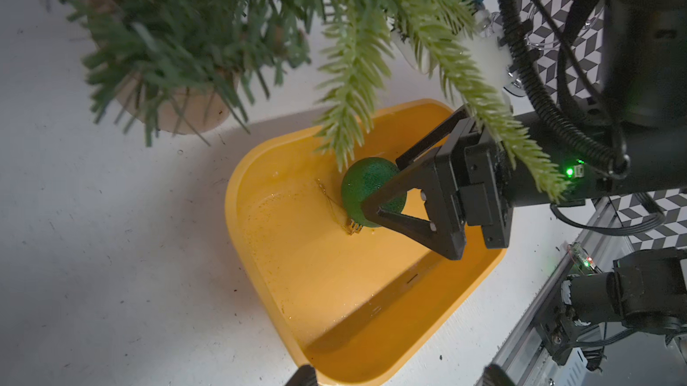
What's the z-distance of the green bauble from the camera?
A) 16.3 centimeters
B) 23.4 centimeters
B) 23.4 centimeters
Estimate how far the green bauble sits to the left or right of the gripper tips. In cm, please.
0.9 centimeters to the left.
